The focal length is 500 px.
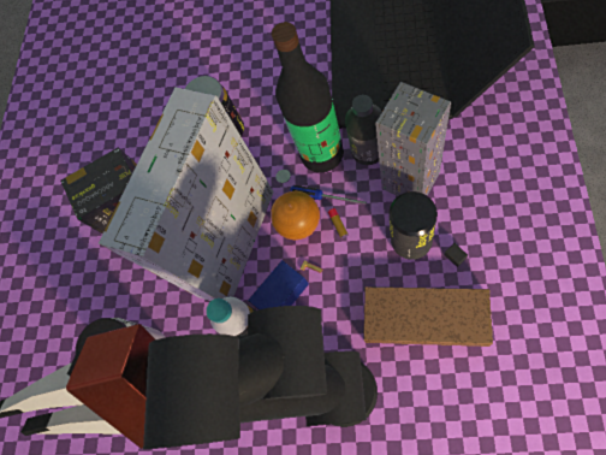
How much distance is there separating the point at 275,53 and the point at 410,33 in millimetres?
258

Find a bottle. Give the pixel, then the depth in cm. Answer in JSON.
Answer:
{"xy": [363, 130], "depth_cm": 73.7}

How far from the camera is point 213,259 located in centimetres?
69.5

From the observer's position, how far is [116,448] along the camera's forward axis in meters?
0.757

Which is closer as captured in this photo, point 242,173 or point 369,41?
point 242,173

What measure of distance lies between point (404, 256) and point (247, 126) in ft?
1.226

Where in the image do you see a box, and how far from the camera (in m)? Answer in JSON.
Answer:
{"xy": [428, 315], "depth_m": 0.699}

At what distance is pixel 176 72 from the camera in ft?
3.199

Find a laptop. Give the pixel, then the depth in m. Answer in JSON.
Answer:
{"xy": [433, 28], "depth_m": 0.888}

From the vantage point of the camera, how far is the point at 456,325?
68.7 centimetres

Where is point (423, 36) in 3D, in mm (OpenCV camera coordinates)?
(224, -353, 887)

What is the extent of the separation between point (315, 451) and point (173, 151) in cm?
44.9

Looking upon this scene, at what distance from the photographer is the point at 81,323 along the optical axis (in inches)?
32.84

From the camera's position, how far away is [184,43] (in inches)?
39.22

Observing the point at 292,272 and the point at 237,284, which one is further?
the point at 237,284

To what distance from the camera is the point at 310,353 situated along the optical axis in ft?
1.436

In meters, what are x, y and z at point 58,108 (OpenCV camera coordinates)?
(-0.467, -0.229, 0.995)

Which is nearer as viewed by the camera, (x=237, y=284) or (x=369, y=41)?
(x=237, y=284)

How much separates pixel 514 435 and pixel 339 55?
0.685m

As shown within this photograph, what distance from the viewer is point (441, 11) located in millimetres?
890
